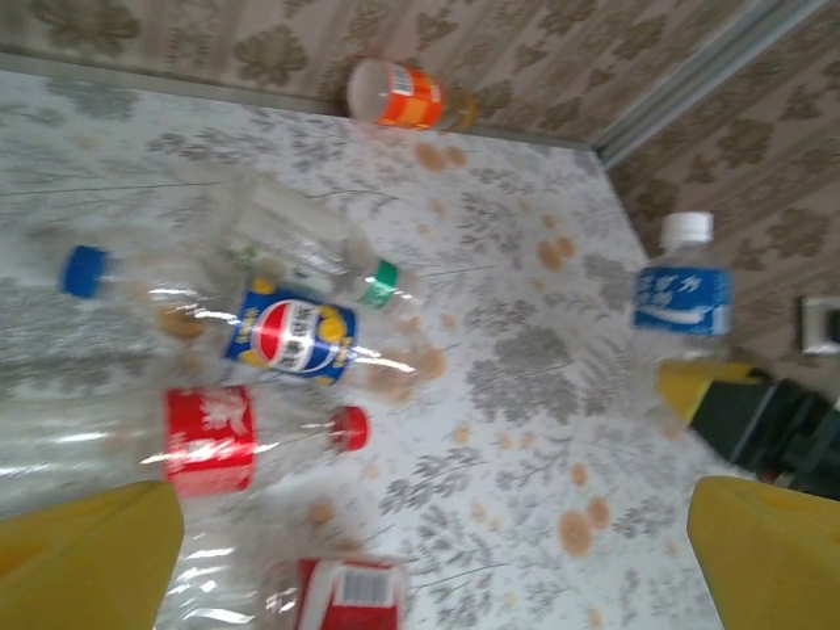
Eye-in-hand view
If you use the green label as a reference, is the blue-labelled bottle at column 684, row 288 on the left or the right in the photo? right
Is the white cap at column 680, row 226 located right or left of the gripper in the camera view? right
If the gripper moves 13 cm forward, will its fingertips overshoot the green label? nope
